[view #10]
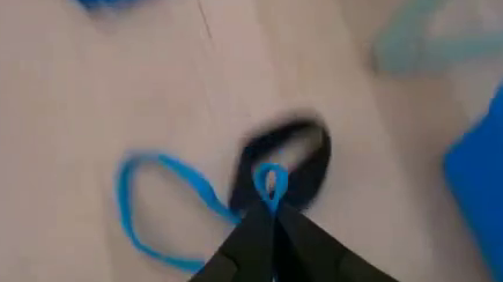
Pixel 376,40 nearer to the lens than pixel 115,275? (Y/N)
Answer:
N.
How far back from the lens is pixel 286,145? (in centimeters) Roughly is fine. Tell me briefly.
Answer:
Pixel 286,145 sits about 18 cm away.
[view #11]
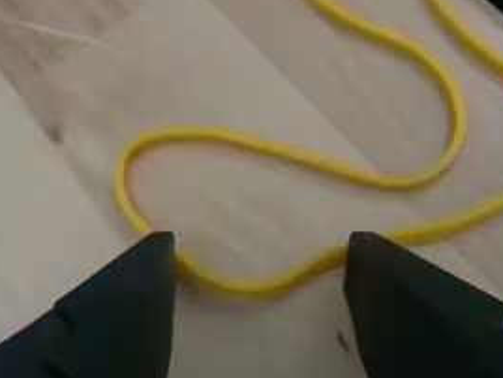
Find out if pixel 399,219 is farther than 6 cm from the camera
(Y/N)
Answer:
Y.
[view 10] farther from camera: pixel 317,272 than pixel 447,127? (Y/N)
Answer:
N.
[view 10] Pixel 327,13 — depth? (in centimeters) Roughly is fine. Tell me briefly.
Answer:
21 cm from the camera.
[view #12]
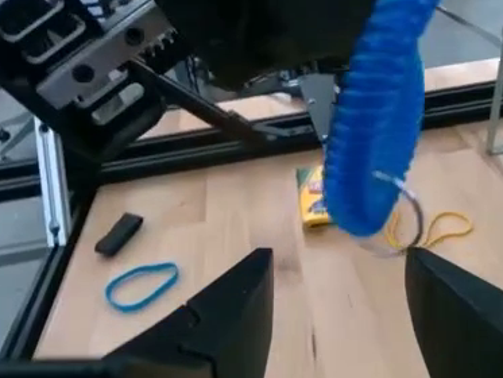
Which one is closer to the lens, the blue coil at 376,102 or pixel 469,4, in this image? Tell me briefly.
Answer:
The blue coil at 376,102 sits closer.
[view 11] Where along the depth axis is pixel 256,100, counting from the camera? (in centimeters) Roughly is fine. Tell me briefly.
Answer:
The depth is 11 cm.
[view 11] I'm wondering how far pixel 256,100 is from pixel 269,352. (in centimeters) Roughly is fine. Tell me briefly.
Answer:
My estimate is 4 cm.
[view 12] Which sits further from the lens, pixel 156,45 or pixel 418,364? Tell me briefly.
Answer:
The more distant is pixel 418,364.
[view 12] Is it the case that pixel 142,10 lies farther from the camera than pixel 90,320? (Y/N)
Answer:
N.
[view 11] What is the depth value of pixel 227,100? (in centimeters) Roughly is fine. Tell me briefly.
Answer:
About 11 cm.
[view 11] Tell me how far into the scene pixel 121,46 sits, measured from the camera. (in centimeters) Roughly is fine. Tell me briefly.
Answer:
I'd estimate 12 cm.
